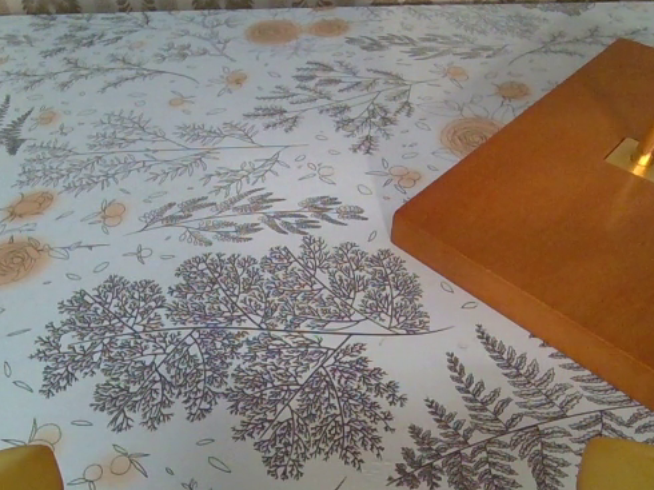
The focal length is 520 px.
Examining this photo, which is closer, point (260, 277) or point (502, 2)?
point (260, 277)

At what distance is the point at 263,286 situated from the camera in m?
0.219

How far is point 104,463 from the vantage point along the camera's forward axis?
0.168 meters

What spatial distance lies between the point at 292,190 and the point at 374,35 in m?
0.172

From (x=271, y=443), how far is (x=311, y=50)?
27.6 cm

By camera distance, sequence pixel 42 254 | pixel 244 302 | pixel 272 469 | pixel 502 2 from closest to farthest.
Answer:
1. pixel 272 469
2. pixel 244 302
3. pixel 42 254
4. pixel 502 2

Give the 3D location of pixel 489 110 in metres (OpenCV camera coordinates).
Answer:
(0.093, -0.077, 0.306)

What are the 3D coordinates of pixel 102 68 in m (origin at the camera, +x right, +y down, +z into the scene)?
(-0.153, -0.119, 0.353)

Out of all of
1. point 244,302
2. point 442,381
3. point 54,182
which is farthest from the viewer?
point 54,182

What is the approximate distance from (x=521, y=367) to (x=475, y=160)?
0.100 metres

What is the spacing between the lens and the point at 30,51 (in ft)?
1.232

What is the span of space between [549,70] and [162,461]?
314 millimetres

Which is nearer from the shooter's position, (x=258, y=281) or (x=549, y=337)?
(x=549, y=337)

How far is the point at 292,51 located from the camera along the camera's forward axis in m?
0.361

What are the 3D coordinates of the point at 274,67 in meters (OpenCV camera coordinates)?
(-0.035, -0.116, 0.346)

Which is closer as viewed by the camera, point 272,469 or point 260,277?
point 272,469

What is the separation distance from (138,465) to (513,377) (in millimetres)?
134

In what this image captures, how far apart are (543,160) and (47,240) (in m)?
0.235

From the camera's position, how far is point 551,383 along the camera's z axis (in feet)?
0.607

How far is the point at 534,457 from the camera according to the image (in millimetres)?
167

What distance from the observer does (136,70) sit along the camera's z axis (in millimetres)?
350

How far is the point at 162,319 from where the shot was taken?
208 mm

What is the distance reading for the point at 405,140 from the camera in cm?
28.7
